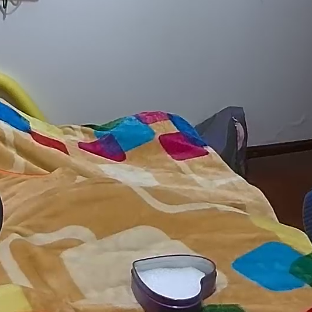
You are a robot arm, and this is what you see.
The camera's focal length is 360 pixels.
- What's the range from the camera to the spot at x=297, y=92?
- 211cm.
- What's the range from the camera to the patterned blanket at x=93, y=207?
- 55cm.
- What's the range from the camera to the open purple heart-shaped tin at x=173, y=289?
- 39cm.
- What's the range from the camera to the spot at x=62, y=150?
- 86cm.
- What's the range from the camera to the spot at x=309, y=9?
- 188cm.
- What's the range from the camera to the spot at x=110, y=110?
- 175cm.
